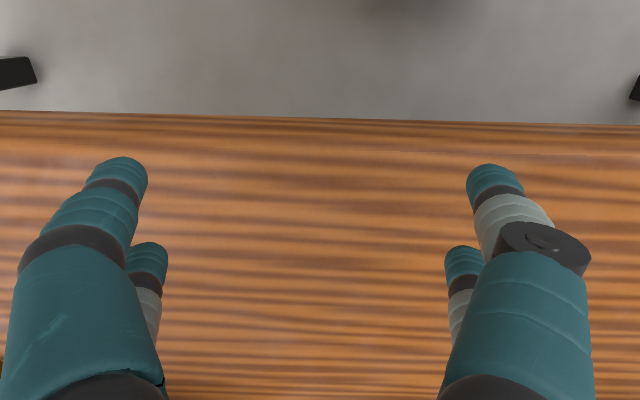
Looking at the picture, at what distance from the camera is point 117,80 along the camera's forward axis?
88.8 centimetres

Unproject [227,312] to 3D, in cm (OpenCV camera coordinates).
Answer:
(-5.9, 7.2, 20.6)

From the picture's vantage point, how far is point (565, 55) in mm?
876

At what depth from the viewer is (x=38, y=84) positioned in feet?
2.919

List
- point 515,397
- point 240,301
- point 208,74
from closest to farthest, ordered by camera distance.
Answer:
1. point 515,397
2. point 240,301
3. point 208,74

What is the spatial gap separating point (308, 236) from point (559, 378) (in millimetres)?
141

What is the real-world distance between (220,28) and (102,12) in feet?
0.966

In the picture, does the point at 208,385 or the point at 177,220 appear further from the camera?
the point at 208,385

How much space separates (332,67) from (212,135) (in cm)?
80.1

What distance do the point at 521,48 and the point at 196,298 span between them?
1.026 m

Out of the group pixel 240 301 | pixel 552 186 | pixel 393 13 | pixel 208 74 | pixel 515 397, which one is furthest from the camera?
pixel 208 74

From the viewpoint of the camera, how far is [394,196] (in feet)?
0.550

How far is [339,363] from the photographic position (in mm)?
232

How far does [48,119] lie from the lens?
0.536 ft

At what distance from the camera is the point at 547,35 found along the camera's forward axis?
0.852 metres

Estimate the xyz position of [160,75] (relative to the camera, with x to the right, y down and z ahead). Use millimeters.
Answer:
(-440, -343, 884)

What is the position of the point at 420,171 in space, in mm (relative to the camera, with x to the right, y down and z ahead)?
(51, -14, 161)

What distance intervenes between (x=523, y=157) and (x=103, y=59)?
3.424 feet

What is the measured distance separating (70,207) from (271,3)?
883 millimetres

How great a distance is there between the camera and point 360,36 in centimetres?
84.6

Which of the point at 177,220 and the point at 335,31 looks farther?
the point at 335,31

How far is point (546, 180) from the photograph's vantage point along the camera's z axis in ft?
0.540

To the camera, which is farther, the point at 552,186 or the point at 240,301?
the point at 240,301
